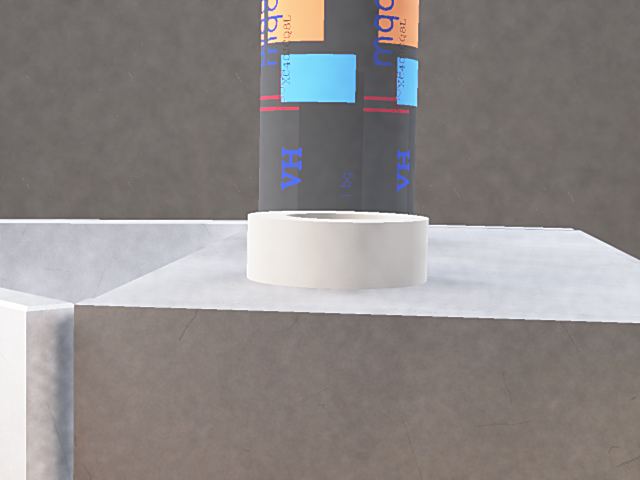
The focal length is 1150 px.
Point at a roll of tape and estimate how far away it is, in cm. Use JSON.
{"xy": [337, 249], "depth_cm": 32.6}
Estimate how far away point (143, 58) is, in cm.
353.2
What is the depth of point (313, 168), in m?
0.47
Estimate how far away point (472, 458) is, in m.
0.28
